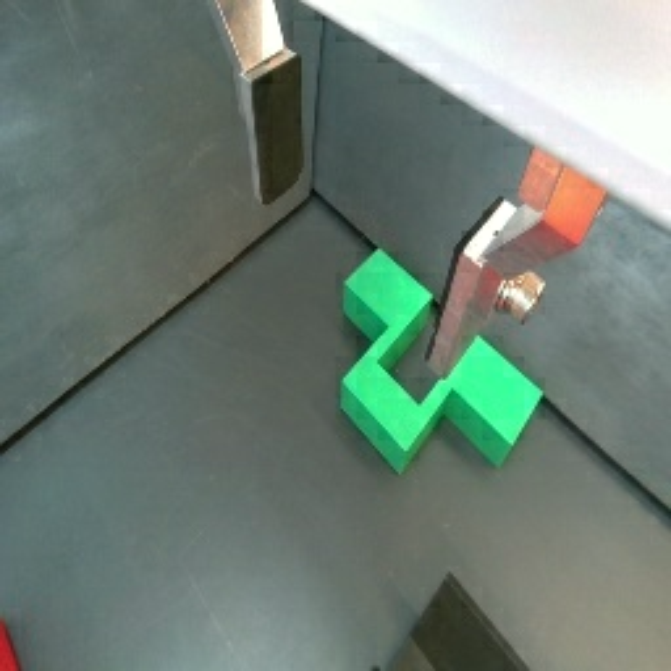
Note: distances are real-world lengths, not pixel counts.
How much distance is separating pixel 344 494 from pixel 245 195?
0.23m

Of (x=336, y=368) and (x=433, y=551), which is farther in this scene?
(x=336, y=368)

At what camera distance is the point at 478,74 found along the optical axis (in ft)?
0.23

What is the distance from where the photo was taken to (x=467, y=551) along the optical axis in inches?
10.92

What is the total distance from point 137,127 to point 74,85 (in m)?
0.05

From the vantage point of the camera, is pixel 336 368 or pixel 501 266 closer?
pixel 501 266

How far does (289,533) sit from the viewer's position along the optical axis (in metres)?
0.28

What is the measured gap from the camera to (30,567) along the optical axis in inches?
10.70

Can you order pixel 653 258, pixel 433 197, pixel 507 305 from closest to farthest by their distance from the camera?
pixel 507 305
pixel 653 258
pixel 433 197

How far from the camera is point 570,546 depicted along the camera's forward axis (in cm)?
27.9

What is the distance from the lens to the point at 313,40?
0.42 meters

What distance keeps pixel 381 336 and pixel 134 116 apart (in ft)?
0.80

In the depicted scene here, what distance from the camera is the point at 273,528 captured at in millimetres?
284

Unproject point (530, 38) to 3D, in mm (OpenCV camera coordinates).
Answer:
(31, -35, 63)

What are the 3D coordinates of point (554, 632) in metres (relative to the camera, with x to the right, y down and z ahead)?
(0.142, 0.139, 0.255)

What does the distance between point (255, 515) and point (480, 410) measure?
0.556 feet

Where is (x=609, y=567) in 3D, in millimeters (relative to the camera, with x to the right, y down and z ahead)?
(189, 116, 273)

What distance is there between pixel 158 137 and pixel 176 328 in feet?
0.41

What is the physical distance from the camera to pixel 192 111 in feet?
1.19

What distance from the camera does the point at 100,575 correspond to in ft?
0.88

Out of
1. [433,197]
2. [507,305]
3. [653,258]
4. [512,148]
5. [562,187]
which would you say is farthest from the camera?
[433,197]

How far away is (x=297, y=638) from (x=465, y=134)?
0.32m
